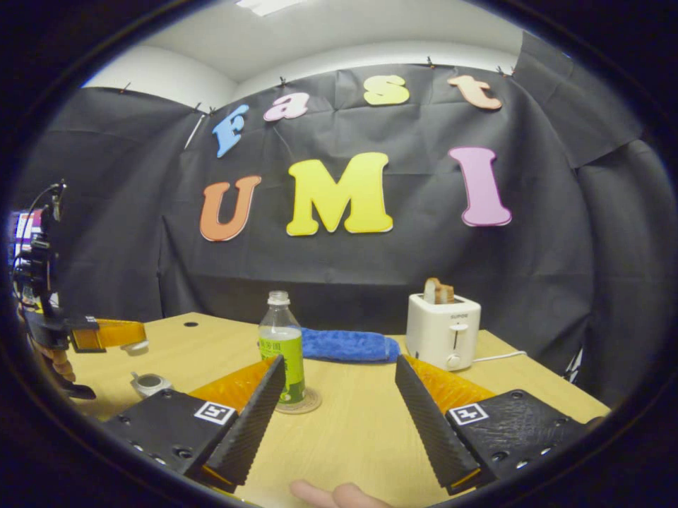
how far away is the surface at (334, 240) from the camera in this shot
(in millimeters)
717 millimeters
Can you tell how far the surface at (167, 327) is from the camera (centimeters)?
61.6 centimeters
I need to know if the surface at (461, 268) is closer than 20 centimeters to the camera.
nope
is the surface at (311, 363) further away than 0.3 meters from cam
yep
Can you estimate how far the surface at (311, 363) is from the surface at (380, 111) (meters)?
1.005 meters
